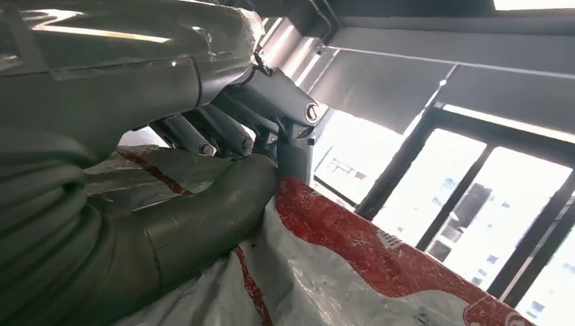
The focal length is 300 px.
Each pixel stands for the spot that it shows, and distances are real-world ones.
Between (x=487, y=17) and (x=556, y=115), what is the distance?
980 mm

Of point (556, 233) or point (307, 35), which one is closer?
point (556, 233)

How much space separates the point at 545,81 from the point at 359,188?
1778mm

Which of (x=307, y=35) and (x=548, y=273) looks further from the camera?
(x=307, y=35)

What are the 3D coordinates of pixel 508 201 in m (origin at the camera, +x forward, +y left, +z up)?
(2.287, -1.743, -0.289)

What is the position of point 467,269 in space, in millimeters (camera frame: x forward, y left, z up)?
(2308, -1434, -830)

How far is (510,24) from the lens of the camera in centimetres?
237.2

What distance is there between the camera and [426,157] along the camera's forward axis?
2851mm

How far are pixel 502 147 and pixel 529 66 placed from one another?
647mm

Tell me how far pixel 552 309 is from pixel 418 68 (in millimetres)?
2277

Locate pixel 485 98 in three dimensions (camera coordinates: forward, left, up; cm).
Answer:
(253.2, -173.3, 58.0)

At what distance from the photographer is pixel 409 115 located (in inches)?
115.25

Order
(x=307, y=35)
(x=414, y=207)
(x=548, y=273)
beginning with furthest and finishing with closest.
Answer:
1. (x=307, y=35)
2. (x=414, y=207)
3. (x=548, y=273)

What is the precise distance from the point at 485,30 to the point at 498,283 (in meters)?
2.12

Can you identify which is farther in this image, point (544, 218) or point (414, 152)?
point (414, 152)

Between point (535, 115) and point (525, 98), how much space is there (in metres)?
0.17

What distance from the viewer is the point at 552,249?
2.02 meters

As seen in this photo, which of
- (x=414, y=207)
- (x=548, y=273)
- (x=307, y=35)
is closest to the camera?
(x=548, y=273)

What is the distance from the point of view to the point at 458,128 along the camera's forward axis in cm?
269.1

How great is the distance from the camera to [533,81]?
2326 mm

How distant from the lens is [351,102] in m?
3.47

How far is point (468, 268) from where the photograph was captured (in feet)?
7.58

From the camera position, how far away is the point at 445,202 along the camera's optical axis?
2585mm
